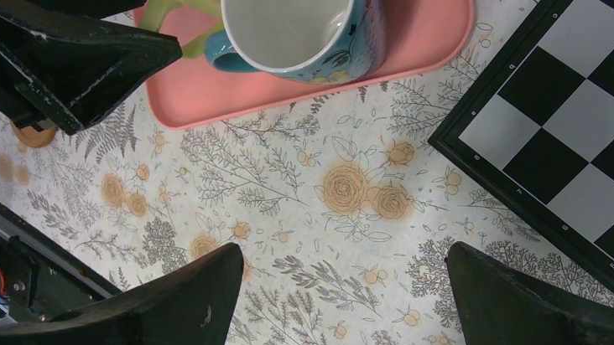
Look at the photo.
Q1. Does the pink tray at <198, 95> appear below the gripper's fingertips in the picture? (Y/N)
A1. N

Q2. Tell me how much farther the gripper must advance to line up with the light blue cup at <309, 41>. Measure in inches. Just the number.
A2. 7.4

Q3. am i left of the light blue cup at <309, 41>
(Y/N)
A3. N

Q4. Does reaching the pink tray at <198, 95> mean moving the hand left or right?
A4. left

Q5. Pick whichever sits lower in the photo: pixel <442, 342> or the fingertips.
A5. pixel <442, 342>

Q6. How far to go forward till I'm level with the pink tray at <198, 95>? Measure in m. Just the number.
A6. 0.221

